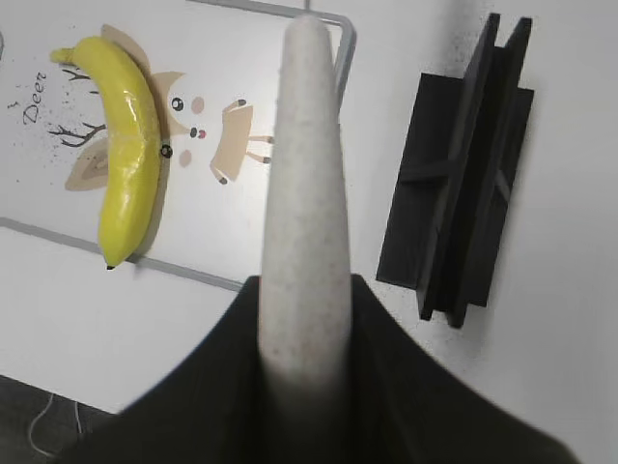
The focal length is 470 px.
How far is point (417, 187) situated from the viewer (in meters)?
0.339

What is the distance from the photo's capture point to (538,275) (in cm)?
32.7

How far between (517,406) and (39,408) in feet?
4.456

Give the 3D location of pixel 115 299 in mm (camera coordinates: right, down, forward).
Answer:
(-161, 70, 392)

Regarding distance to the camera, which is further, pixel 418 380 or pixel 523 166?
pixel 523 166

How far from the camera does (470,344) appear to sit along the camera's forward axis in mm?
336

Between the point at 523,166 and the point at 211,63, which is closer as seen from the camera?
the point at 523,166

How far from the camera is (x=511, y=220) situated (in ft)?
1.087

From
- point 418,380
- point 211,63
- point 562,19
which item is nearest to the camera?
point 418,380

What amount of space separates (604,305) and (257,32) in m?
0.313

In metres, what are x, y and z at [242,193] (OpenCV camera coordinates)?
(-0.052, -0.016, 0.365)

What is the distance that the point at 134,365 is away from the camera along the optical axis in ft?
1.277

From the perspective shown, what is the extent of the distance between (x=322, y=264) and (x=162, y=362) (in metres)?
0.336

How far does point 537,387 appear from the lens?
1.071 ft

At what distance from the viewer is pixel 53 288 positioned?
0.404m

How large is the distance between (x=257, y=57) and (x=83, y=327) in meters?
0.263

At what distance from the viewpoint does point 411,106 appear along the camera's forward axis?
0.344 metres
